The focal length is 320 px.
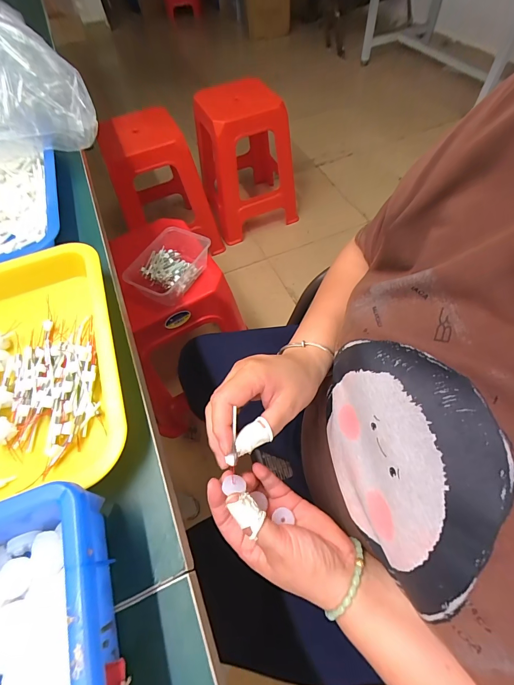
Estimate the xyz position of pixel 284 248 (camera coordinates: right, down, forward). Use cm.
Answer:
(11.8, -39.7, 134.9)

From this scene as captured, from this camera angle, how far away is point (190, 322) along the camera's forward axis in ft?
2.312

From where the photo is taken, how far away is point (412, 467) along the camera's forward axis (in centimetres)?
21.6

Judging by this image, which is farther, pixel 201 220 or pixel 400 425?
pixel 201 220

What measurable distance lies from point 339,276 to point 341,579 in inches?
12.19

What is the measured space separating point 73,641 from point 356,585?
0.662ft

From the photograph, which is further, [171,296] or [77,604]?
[171,296]

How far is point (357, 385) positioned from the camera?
27.6 cm

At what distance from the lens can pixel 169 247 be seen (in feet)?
2.291

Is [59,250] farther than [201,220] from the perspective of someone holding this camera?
No

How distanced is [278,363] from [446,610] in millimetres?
198

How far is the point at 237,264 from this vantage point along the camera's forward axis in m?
1.310

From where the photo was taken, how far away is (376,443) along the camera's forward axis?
24.9 cm

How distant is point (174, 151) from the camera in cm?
102.9

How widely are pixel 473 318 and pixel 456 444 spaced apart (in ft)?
0.278

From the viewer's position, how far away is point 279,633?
36.7 cm

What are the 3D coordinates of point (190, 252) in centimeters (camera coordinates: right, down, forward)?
(-14.6, -19.9, 70.6)

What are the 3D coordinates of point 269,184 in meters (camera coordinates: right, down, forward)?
(0.059, -0.778, 1.577)

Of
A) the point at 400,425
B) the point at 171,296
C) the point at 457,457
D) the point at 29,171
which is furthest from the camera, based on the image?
the point at 171,296

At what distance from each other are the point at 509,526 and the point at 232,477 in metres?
0.195

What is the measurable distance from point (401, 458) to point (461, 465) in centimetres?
3.7

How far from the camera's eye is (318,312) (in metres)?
0.377

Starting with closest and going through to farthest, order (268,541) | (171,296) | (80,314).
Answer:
(268,541), (80,314), (171,296)
